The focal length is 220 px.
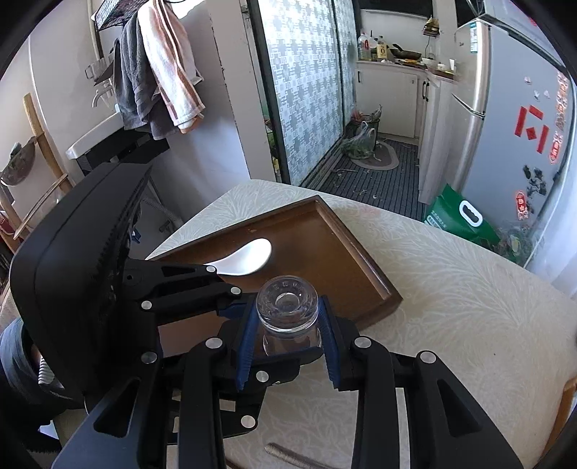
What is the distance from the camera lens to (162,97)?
400mm

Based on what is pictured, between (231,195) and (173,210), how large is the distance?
0.96 m

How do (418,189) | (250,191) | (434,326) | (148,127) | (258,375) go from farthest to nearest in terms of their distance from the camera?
(418,189) > (148,127) > (250,191) > (434,326) > (258,375)

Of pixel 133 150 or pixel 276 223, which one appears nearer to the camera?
pixel 276 223

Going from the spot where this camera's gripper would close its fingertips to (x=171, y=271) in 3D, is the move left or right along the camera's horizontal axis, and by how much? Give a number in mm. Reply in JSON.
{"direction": "left", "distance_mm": 84}

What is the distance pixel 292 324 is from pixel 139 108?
61.4cm

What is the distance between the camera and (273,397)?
16.4 cm

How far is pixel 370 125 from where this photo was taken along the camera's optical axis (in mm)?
1418

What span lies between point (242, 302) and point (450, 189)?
0.77m

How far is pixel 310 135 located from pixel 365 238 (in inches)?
38.69

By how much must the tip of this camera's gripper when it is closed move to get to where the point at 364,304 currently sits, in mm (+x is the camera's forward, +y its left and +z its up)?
(74, -74, -23)

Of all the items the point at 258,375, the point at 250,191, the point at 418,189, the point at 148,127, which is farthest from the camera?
the point at 418,189

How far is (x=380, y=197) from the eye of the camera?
1199 millimetres

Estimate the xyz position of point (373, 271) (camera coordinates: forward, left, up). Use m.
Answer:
(0.209, -0.086, -0.028)

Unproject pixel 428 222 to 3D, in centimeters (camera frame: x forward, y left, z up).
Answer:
(67.5, -50.3, 7.7)

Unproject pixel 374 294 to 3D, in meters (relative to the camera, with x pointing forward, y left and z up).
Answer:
(0.208, -0.088, -0.052)

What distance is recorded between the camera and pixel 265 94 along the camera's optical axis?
68.1 centimetres

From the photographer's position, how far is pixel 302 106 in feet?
3.00

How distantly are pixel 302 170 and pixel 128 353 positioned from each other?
1.13 m

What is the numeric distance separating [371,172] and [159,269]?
1.50m

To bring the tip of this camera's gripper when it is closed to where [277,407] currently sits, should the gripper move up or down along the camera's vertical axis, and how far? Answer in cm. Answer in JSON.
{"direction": "down", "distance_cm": 10.8}

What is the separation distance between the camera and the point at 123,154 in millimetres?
632

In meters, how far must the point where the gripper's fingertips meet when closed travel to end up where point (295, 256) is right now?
0.13

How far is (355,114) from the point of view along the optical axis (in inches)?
57.59

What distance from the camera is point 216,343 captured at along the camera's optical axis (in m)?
0.08

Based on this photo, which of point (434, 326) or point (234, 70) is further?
point (234, 70)

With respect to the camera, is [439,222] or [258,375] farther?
[439,222]
